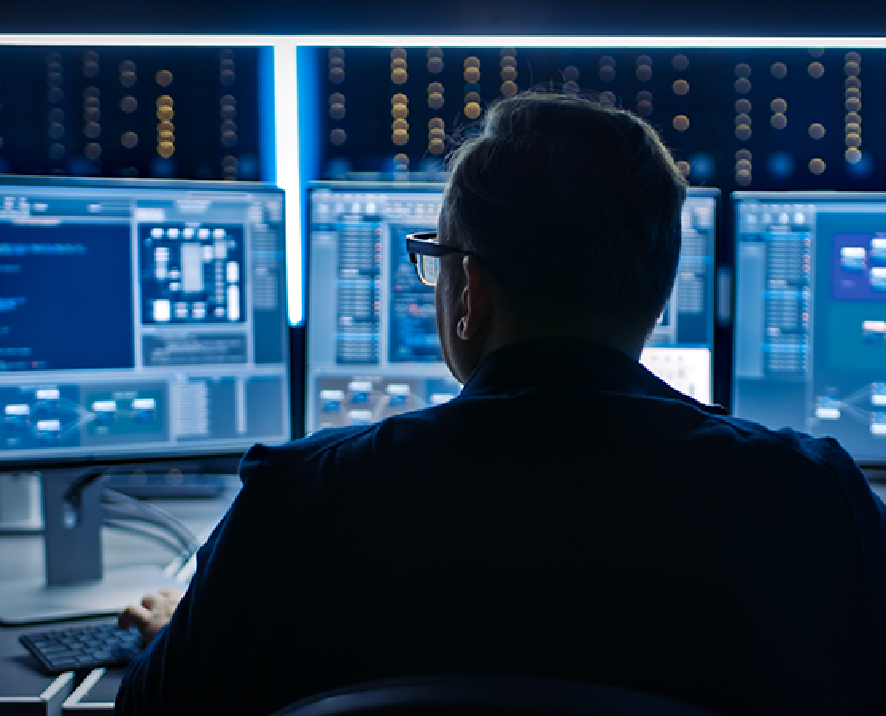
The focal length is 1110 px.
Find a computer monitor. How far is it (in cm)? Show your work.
Position in the image: (401, 309)
Edge pixels: (309, 306), (710, 303)
Apparent size = sqrt((710 - 309)**2 + (306 - 303)**2) = 401 px
Real size ~ 56.8 cm
Depth = focal length * real size / apparent size = 1110 * 56.8 / 401 = 157.2 cm
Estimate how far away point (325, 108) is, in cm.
188.3
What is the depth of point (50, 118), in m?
1.891
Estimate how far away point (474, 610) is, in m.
0.903
